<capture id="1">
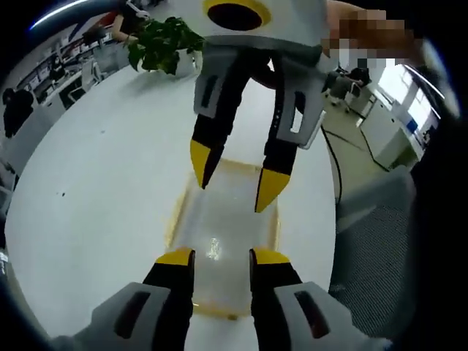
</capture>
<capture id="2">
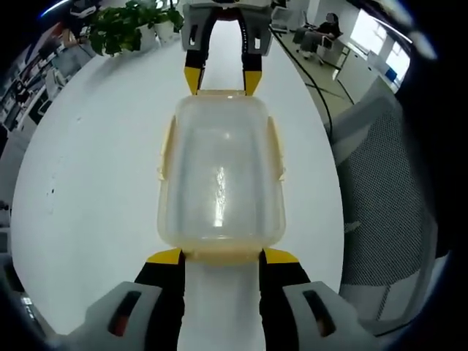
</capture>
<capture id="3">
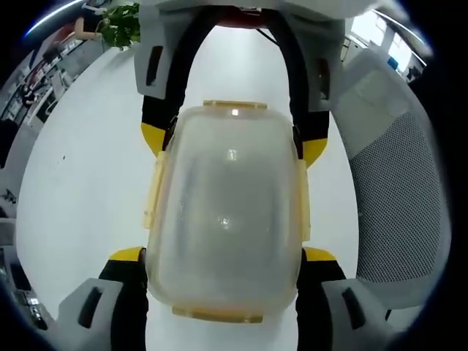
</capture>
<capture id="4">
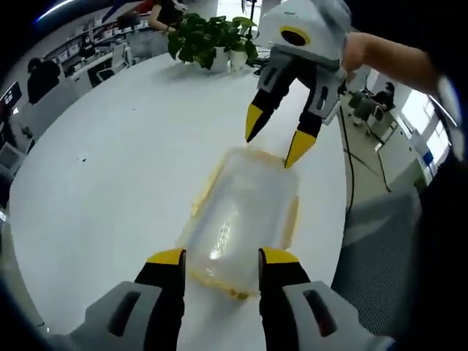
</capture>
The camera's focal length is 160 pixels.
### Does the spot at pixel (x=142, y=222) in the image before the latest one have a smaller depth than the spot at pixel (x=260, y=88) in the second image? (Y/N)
Y

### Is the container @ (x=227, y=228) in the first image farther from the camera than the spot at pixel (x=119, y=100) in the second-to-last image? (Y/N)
N

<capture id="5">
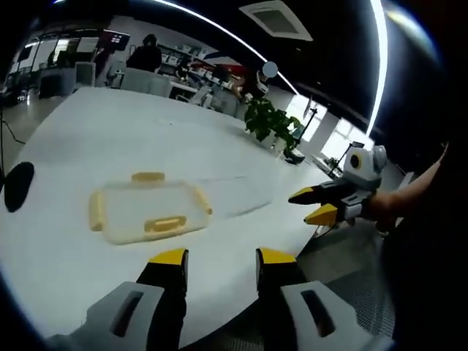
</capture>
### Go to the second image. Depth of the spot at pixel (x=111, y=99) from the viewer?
271 mm

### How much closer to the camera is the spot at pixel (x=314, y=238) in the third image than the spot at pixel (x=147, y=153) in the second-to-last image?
129 mm

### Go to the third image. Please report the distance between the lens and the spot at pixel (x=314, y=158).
112 mm

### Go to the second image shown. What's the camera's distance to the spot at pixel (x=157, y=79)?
296 mm

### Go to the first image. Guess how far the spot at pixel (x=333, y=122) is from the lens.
1813 mm

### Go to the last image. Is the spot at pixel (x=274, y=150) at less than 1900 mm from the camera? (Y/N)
Y

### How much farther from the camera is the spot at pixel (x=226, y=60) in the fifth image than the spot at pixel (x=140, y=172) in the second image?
4439 mm

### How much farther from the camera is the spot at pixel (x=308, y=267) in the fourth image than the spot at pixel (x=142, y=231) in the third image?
34 mm

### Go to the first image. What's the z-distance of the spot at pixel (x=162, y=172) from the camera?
264 mm

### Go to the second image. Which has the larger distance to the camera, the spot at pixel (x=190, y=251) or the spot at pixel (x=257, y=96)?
the spot at pixel (x=257, y=96)

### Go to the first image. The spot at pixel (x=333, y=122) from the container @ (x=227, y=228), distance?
2371 mm

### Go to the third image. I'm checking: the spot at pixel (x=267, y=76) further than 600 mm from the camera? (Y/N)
N

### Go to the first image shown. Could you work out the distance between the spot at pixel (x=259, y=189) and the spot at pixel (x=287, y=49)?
107 mm

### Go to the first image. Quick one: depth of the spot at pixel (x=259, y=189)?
121 mm

